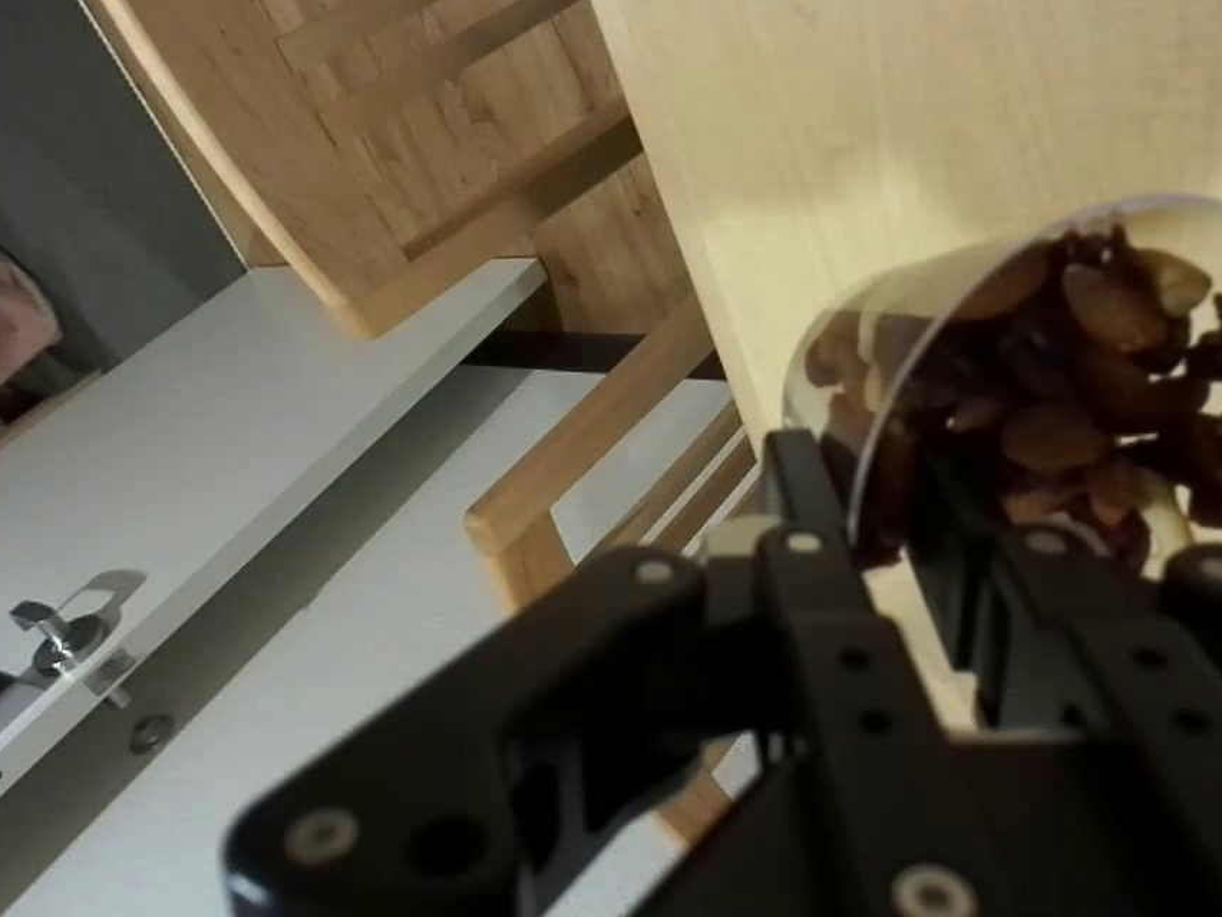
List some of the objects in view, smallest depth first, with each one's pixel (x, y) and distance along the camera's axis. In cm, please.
- brown almond: [1043, 438]; 15.6 cm
- brown almond: [1123, 398]; 15.7 cm
- brown almond: [1126, 317]; 15.8 cm
- brown almond: [968, 415]; 15.9 cm
- wooden chair: [512, 524]; 74.9 cm

